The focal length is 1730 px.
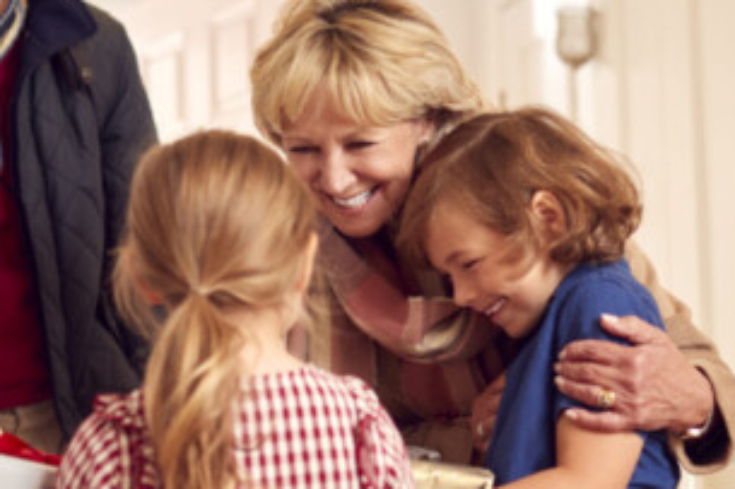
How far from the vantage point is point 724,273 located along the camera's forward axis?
3.83m

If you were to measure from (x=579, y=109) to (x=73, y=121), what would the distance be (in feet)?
9.00

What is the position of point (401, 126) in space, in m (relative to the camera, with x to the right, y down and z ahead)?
(0.03, -0.12, 1.72)

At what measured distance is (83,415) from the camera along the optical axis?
6.28 ft

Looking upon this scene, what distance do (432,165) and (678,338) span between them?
303 millimetres

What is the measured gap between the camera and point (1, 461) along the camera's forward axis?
1.25m

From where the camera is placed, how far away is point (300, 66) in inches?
67.8

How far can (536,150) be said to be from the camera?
5.13ft

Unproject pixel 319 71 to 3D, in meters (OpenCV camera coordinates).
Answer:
(-0.05, -0.17, 1.71)

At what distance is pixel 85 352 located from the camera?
6.41ft

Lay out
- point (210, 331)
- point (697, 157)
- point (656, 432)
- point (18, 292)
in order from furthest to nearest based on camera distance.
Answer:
point (697, 157) > point (18, 292) > point (656, 432) > point (210, 331)

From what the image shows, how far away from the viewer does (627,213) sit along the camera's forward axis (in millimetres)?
1591

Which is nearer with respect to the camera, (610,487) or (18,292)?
(610,487)

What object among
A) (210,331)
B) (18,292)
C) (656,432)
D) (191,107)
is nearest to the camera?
(210,331)

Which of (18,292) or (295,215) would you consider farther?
(18,292)

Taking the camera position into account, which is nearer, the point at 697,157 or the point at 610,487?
the point at 610,487

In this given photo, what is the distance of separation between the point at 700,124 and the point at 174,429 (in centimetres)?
287

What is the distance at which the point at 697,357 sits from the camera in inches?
66.2

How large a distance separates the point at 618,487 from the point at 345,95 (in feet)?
1.56

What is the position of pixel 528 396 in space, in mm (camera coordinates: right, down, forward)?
(143, 134, 1529)

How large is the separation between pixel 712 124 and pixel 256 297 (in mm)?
2726

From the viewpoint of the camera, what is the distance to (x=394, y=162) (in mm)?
1722

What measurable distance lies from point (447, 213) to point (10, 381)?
0.63m
